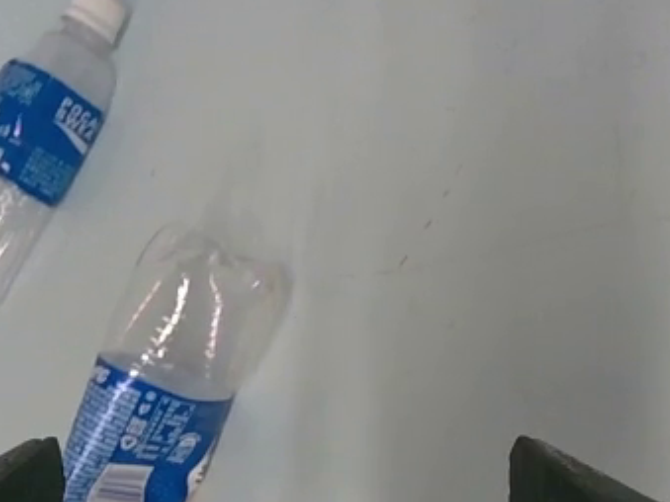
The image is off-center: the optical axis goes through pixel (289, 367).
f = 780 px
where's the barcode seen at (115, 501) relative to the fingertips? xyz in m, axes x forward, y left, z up (0.191, 0.075, -0.042)
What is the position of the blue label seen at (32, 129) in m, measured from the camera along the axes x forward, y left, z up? (0.427, 0.142, 0.132)
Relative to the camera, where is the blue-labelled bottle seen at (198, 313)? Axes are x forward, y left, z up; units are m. (0.331, 0.039, 0.023)
